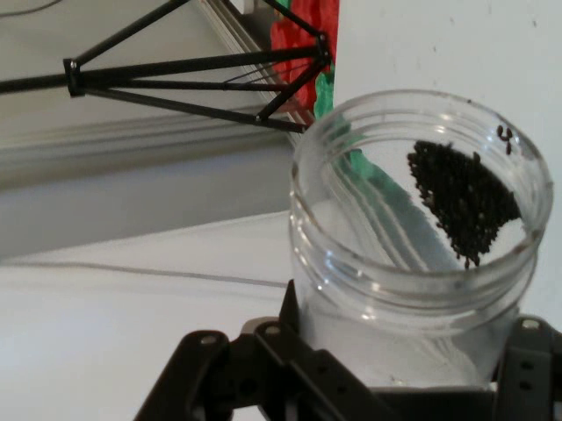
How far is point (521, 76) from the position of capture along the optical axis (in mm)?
465

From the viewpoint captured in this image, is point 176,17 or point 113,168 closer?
point 113,168

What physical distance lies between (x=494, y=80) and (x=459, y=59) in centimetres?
5.7

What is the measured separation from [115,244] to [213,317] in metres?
0.244

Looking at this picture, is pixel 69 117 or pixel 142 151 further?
pixel 69 117

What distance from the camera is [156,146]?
1.113 metres

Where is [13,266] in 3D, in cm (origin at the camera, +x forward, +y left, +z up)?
(86.7, 43.2, -8.9)

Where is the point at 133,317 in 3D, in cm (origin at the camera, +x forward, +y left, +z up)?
(79.1, 21.9, -15.8)

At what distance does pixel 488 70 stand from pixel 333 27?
493 mm

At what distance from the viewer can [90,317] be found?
2.609 ft

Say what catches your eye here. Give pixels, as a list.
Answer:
- clear jar [414, 254]

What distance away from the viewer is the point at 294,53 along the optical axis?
958 mm

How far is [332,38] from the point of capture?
0.955 m

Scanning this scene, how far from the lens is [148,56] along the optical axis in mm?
1652

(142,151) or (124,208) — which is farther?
(142,151)

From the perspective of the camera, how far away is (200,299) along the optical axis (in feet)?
2.680

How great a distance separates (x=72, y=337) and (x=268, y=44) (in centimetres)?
105.4

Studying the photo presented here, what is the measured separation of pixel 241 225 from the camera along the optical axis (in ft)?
3.146
